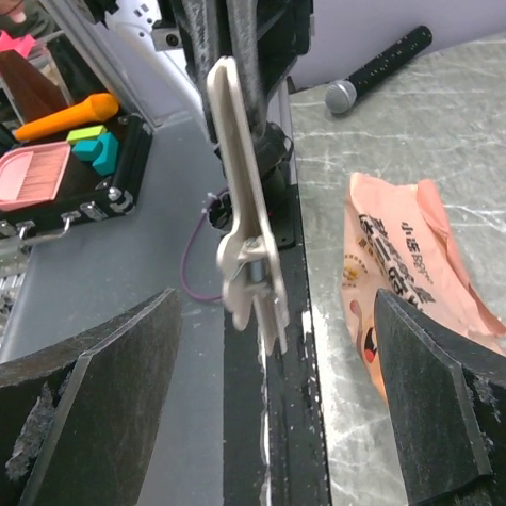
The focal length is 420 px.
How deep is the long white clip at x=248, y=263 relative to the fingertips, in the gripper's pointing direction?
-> 0.6 cm
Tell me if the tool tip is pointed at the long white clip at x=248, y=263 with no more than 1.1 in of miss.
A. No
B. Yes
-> B. Yes
